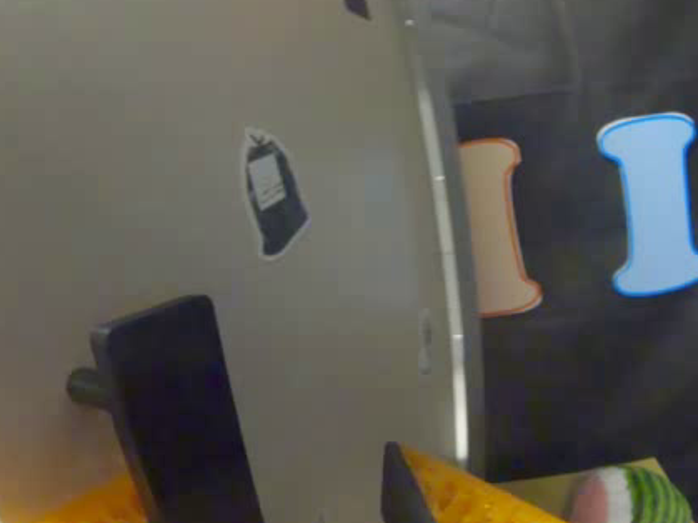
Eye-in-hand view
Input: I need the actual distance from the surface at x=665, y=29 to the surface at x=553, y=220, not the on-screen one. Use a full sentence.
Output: distance from the surface at x=665, y=29 to the surface at x=553, y=220 is roughly 0.411 m
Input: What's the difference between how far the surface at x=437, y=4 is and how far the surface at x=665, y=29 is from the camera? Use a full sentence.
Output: The depth gap between the surface at x=665, y=29 and the farther surface at x=437, y=4 is 0.139 m.
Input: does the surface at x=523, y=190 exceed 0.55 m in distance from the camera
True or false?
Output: true
